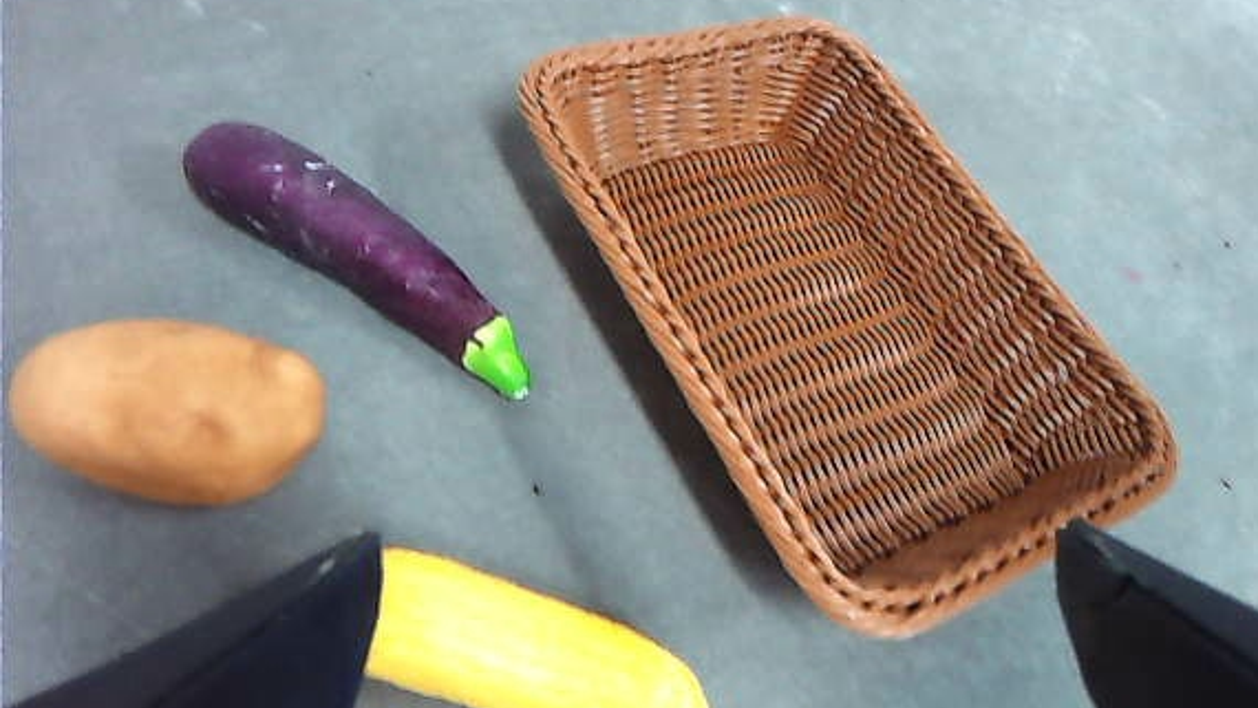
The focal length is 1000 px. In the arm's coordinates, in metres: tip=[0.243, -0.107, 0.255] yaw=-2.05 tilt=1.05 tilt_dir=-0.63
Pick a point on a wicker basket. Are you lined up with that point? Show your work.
Wicker basket: pixel (914, 409)
Spot straight below the gripper: below the image
Offset right in the image ~ 0.153 m
Offset up in the image ~ 0.210 m
Image right, in the arm's axes = (cos(yaw), sin(yaw)) = (cos(-2.05), sin(-2.05)) = (-0.461, -0.887)
Image up, in the arm's axes = (-sin(yaw), cos(yaw)) = (0.887, -0.461)
Move = offset right * image right + offset up * image up = 0.153 * (-0.461, -0.887) + 0.210 * (0.887, -0.461) = (0.116, -0.233) m
Target = tip + move = (0.243, -0.107) + (0.116, -0.233) = (0.359, -0.340) m
Distance to move = sqrt(0.116**2 + (-0.233)**2) = 0.260 m
Lined up (within 0.02 m)? 0.260 >= 0.02, so no
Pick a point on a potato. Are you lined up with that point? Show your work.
Potato: pixel (168, 411)
Spot straight below the gripper: below the image
Offset right in the image ~ -0.133 m
Offset up in the image ~ 0.125 m
Image right, in the arm's axes = (cos(yaw), sin(yaw)) = (cos(-2.05), sin(-2.05)) = (-0.461, -0.887)
Image up, in the arm's axes = (-sin(yaw), cos(yaw)) = (0.887, -0.461)
Move = offset right * image right + offset up * image up = -0.133 * (-0.461, -0.887) + 0.125 * (0.887, -0.461) = (0.172, 0.060) m
Target = tip + move = (0.243, -0.107) + (0.172, 0.060) = (0.415, -0.047) m
Distance to move = sqrt(0.172**2 + 0.060**2) = 0.182 m
Lined up (within 0.02 m)? 0.182 >= 0.02, so no
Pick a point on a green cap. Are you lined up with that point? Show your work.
Green cap: pixel (493, 356)
Spot straight below the gripper: below the image
Offset right in the image ~ -0.040 m
Offset up in the image ~ 0.193 m
Image right, in the arm's axes = (cos(yaw), sin(yaw)) = (cos(-2.05), sin(-2.05)) = (-0.461, -0.887)
Image up, in the arm's axes = (-sin(yaw), cos(yaw)) = (0.887, -0.461)
Move = offset right * image right + offset up * image up = -0.040 * (-0.461, -0.887) + 0.193 * (0.887, -0.461) = (0.190, -0.053) m
Target = tip + move = (0.243, -0.107) + (0.190, -0.053) = (0.433, -0.160) m
Distance to move = sqrt(0.190**2 + (-0.053)**2) = 0.197 m
Lined up (within 0.02 m)? 0.197 >= 0.02, so no
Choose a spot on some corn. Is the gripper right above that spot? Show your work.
Corn: pixel (464, 636)
Spot straight below the gripper: below the image
Offset right in the image ~ -0.032 m
Offset up in the image ~ 0.069 m
Image right, in the arm's axes = (cos(yaw), sin(yaw)) = (cos(-2.05), sin(-2.05)) = (-0.461, -0.887)
Image up, in the arm's axes = (-sin(yaw), cos(yaw)) = (0.887, -0.461)
Move = offset right * image right + offset up * image up = -0.032 * (-0.461, -0.887) + 0.069 * (0.887, -0.461) = (0.076, -0.003) m
Target = tip + move = (0.243, -0.107) + (0.076, -0.003) = (0.319, -0.110) m
Distance to move = sqrt(0.076**2 + (-0.003)**2) = 0.076 m
Lined up (within 0.02 m)? 0.076 >= 0.02, so no
